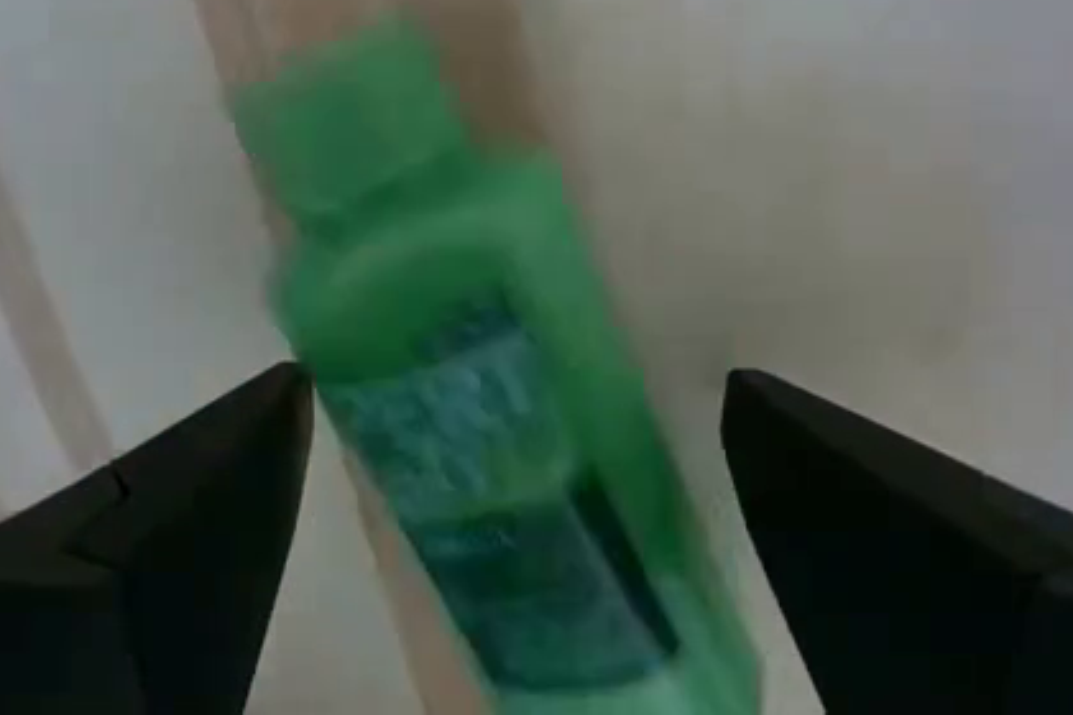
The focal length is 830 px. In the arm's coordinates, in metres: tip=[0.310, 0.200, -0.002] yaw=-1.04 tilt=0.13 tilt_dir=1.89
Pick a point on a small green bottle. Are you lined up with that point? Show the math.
Small green bottle: at (479, 435)
Going straight down, the gripper lands at: (518, 399)
Error right in the image: about -0.004 m
Error up in the image: about 0.003 m
Image right, in the arm's axes = (cos(yaw), sin(yaw)) = (cos(-1.04), sin(-1.04)) = (0.506, -0.862)
Image up, in the arm's axes = (-sin(yaw), cos(yaw)) = (0.862, 0.506)
Move = error right * image right + error up * image up = -0.004 * (0.506, -0.862) + 0.003 * (0.862, 0.506) = (0.001, 0.005) m
Goal = tip + move = (0.310, 0.200) + (0.001, 0.005) = (0.311, 0.205) m
Distance to move = sqrt(0.001^2 + 0.005^2) = 0.005 m
Lined up (within 0.02 m)? 0.005 < 0.02, so yes
